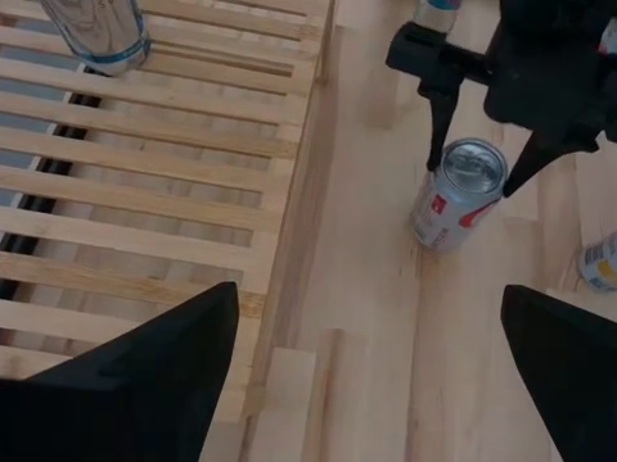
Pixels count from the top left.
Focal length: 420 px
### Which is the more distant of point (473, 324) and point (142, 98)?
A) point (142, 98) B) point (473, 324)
B

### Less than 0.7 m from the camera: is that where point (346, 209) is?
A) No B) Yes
B

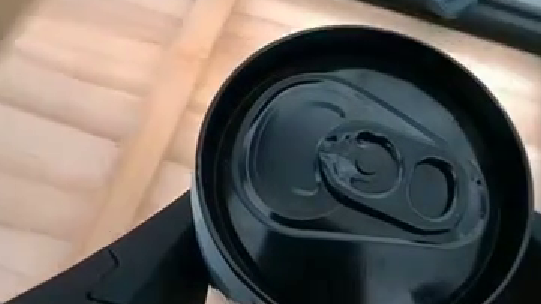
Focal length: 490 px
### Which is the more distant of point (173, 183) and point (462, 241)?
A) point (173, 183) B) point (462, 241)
A

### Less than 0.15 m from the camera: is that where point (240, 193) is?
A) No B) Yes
B

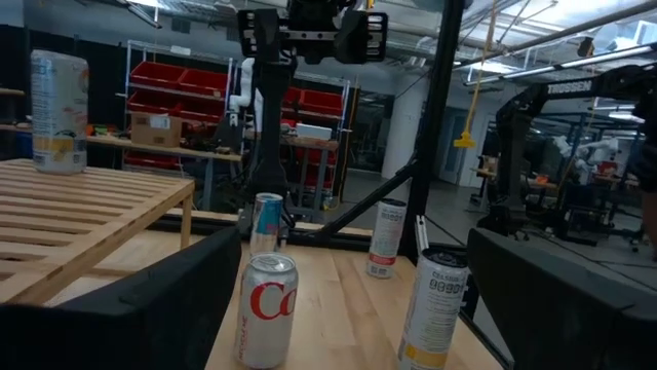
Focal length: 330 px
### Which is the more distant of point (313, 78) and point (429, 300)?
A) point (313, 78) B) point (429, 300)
A

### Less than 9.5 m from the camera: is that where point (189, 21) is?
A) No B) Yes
B

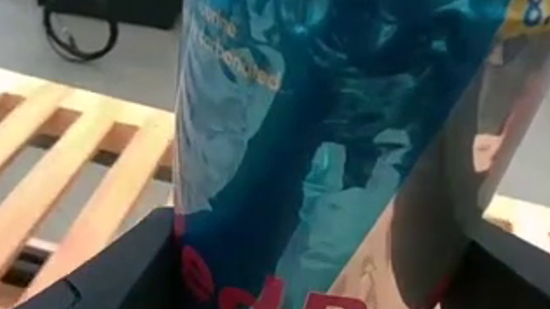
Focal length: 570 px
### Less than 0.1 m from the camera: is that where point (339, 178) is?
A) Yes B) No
A

